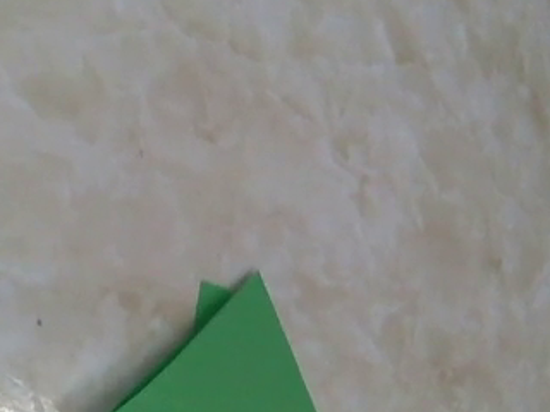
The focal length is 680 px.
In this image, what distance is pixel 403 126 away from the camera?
378 millimetres

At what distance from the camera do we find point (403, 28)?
1.277ft

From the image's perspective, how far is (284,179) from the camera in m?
0.303

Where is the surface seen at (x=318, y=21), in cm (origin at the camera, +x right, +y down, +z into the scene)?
(2.0, -8.9, 33.5)

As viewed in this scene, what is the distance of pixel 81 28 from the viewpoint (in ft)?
0.772

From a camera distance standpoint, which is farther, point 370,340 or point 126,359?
point 370,340

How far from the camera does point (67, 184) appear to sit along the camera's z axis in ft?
0.731

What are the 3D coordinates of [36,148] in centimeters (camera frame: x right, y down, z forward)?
(-7.9, -1.9, 21.6)

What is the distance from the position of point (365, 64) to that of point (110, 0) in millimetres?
154

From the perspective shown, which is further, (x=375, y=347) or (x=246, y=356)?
(x=375, y=347)

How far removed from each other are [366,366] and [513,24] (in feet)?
0.921

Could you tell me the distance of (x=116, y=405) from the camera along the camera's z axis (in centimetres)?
22.6

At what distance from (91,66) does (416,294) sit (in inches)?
8.41

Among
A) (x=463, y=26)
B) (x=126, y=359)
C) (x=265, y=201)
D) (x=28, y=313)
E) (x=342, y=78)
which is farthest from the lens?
(x=463, y=26)

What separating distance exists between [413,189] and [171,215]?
16.7 cm

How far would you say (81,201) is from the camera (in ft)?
0.742

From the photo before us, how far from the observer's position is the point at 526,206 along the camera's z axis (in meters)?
0.473

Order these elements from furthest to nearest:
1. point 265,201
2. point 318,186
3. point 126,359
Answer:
point 318,186, point 265,201, point 126,359

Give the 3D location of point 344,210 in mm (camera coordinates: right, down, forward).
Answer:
(32, 2, 332)

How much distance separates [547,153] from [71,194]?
1.254 feet

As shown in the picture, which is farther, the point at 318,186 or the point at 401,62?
the point at 401,62

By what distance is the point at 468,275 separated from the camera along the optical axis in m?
0.407

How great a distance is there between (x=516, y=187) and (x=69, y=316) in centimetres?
33.7
